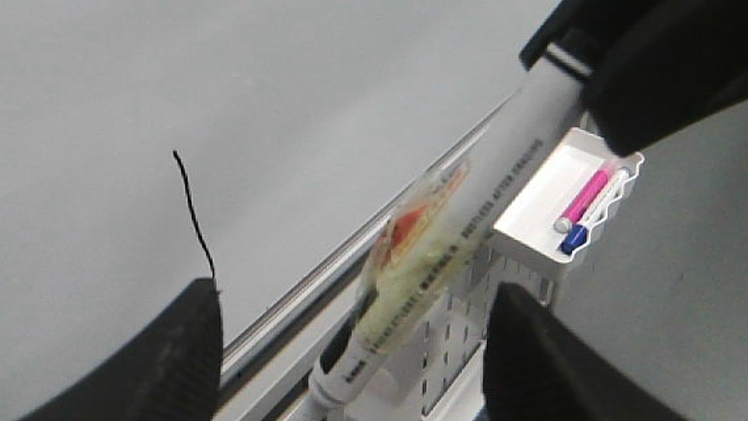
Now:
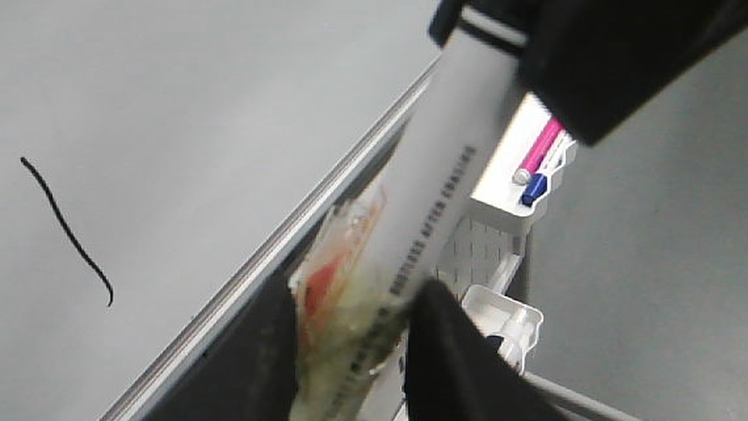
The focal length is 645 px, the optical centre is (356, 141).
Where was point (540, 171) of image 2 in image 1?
[581, 222]
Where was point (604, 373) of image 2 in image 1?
out of view
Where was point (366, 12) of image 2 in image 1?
[450, 55]
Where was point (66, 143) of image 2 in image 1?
[206, 139]
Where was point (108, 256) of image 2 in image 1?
[216, 240]
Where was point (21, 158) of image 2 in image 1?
[173, 151]
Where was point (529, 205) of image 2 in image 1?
[568, 253]
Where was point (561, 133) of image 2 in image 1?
[604, 188]
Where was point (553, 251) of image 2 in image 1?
[572, 303]
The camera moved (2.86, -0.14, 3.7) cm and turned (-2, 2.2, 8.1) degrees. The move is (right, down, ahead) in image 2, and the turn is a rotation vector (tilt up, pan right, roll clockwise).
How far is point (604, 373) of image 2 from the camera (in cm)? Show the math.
In image 1: out of view, so can't triangulate
Estimated depth ≈ 115.2 cm
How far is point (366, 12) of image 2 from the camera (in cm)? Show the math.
In image 1: (450, 55)
Lens distortion: small
Corrected for the turn = (450, 55) rotated by (2, -2.2, -8.1) degrees = (411, 22)
Shift in x = 411 - 366 = 45 px
Pixels from centre = 411 - 356 = 55 px
Depth = (focal length * move right - pixels from centre * move ahead) / shift = (645 * 2.86 - 55 * 3.7) / 45 = (1844.7 - 203.5) / 45 = 1641.2 / 45 = 36.5 cm
